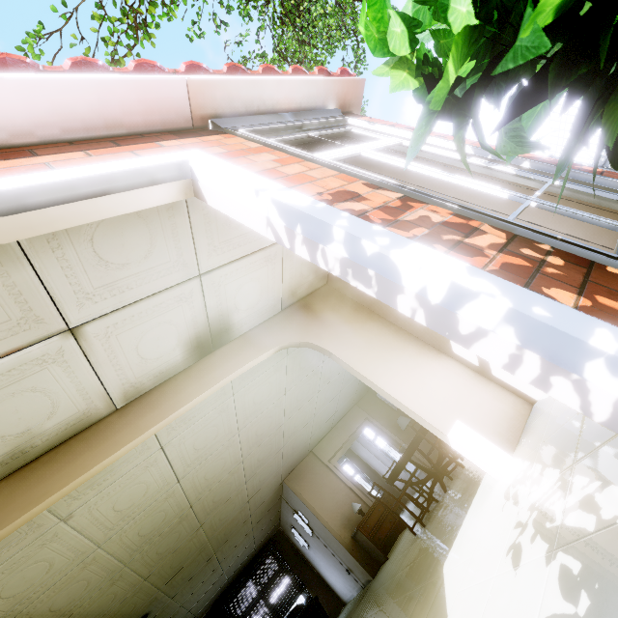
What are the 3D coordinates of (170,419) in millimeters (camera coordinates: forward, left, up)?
(2783, 1248, -996)

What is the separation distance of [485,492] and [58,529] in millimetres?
4053

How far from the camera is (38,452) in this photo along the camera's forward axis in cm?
238

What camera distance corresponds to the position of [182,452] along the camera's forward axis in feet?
12.8

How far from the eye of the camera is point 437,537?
3445 millimetres

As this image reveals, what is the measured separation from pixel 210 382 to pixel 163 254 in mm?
1345

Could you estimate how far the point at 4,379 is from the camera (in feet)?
6.43

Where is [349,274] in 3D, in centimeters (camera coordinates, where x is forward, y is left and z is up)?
(109, -14, 12)

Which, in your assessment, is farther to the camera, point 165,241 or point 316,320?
point 316,320

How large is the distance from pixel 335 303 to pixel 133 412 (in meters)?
2.57

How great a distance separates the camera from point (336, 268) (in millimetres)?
1122

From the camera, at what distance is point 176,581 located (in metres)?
5.92

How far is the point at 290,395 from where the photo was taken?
18.3ft

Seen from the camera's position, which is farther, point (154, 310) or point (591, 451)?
point (154, 310)

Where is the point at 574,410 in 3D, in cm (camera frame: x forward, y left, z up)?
(204, -175, -67)

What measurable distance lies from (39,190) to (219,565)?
365 inches

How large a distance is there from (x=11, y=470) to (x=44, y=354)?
1.02m

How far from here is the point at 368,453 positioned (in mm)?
11938

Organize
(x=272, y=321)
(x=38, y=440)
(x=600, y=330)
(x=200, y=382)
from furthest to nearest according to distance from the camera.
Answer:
1. (x=272, y=321)
2. (x=200, y=382)
3. (x=38, y=440)
4. (x=600, y=330)

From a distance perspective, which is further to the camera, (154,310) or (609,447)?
(154,310)

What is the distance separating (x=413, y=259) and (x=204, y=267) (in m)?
2.17

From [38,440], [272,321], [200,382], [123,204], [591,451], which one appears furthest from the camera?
[272,321]

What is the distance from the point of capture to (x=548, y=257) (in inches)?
42.4
